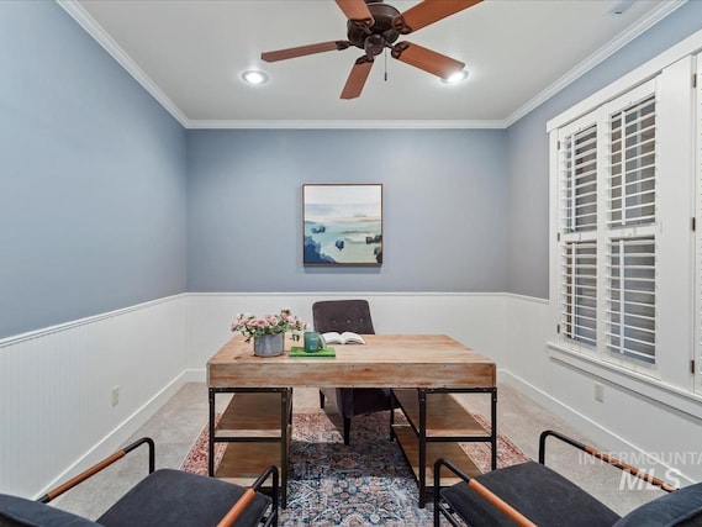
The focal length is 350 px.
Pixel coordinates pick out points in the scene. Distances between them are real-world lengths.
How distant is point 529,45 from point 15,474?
3.90m

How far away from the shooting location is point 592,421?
8.74 feet

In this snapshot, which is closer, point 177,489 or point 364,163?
point 177,489

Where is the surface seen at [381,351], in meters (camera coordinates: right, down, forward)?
(0.19, 0.54, 2.20)

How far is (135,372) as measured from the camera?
8.79 feet

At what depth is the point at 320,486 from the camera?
81.2 inches

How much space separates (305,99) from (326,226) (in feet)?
4.10

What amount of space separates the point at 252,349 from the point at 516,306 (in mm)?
2806

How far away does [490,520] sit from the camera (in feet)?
4.06

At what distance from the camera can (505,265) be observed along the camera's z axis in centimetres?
397

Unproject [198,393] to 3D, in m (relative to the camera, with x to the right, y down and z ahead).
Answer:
(-1.52, 1.28, 3.43)

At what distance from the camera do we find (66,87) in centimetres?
195

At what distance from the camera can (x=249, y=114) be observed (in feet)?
11.7

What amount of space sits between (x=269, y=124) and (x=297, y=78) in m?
0.99

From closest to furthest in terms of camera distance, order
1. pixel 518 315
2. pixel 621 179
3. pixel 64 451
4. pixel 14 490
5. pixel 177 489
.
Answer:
pixel 177 489 → pixel 14 490 → pixel 64 451 → pixel 621 179 → pixel 518 315

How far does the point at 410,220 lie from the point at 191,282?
2473mm

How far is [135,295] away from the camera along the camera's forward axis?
2688mm

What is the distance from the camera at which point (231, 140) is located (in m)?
3.76

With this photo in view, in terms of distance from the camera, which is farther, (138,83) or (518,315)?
(518,315)

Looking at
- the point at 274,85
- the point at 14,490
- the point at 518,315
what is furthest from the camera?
the point at 518,315

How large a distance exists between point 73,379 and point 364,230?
8.97 feet

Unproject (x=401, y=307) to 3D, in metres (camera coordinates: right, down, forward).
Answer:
(0.54, 0.48, 3.89)

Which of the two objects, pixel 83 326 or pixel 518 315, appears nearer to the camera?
pixel 83 326
